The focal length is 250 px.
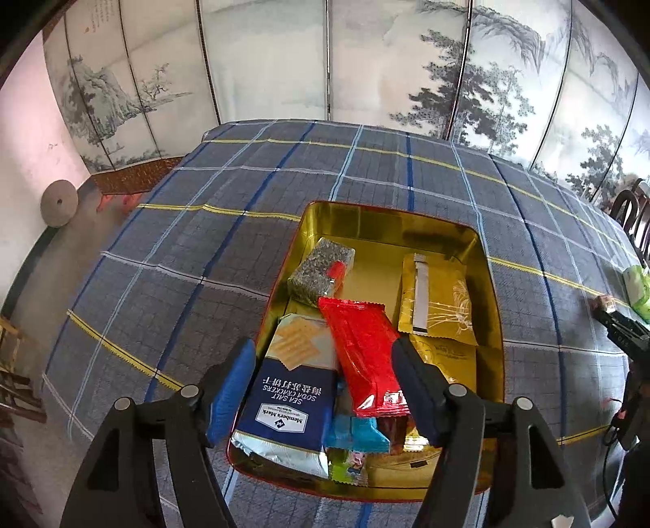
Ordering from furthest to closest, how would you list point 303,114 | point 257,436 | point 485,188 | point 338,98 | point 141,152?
1. point 141,152
2. point 303,114
3. point 338,98
4. point 485,188
5. point 257,436

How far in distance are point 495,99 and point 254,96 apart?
97.5cm

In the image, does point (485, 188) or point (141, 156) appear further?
point (141, 156)

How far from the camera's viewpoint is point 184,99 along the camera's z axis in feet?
2.66

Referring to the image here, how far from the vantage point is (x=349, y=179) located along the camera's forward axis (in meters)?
0.34

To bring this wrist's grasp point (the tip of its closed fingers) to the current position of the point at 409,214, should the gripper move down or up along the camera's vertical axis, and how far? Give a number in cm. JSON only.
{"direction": "up", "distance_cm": 9.4}

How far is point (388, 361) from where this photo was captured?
147 millimetres

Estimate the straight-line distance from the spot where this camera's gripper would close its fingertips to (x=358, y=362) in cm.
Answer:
3.3

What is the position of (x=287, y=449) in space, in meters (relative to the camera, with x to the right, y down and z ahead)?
(-0.021, 0.100, 0.118)

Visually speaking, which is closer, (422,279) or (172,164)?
(422,279)

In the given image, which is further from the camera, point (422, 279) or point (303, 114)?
point (303, 114)

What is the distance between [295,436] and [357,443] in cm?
3.9

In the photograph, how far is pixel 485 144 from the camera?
2.566 feet

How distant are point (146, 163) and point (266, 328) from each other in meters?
1.61

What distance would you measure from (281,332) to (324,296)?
0.150ft

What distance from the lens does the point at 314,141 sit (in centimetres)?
42.6

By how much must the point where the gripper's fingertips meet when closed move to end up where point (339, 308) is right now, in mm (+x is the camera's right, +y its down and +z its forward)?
(12, -10, 63)

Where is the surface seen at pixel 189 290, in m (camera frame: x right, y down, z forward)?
(-0.141, 0.015, 0.237)

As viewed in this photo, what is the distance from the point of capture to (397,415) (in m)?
0.12

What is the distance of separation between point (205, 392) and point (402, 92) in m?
1.03

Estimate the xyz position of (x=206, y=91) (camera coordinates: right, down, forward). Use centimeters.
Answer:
(-51.1, -80.3, 78.3)

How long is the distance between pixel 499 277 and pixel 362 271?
16.8 cm

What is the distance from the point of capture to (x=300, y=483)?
111 millimetres

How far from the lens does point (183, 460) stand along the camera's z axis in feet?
0.14

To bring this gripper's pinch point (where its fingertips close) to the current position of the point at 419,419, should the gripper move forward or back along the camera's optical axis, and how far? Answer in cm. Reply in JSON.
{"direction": "back", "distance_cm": 5.9}

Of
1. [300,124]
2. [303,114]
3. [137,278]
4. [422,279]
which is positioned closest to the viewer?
[422,279]

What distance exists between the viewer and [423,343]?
177 mm
